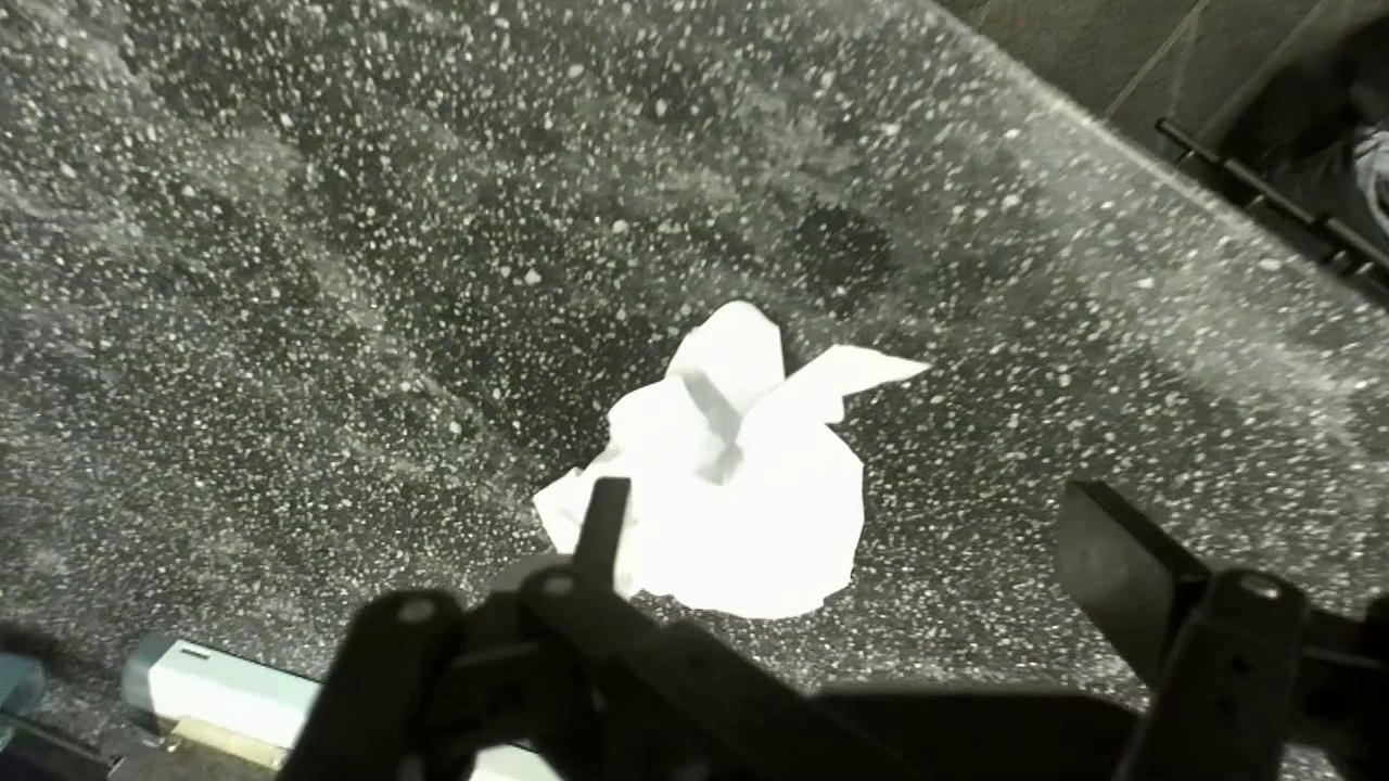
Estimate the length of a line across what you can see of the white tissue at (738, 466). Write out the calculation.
Real span ≈ 10.1 cm
Endpoints: (608, 418), (864, 513)
Span in pixels = √((864 - 608)² + (513 - 418)²) = 273 px
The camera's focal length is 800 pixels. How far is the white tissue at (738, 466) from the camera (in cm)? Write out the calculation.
Depth = focal length · real span / span in pixels = 800 · 10.1 / 273 = 29.6 cm
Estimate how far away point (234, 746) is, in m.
0.425
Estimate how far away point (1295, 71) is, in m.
0.908
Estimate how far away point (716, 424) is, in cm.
28.9
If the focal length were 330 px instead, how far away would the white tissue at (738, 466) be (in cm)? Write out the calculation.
Depth = focal length · real span / span in pixels = 330 · 10.1 / 273 = 12.2 cm
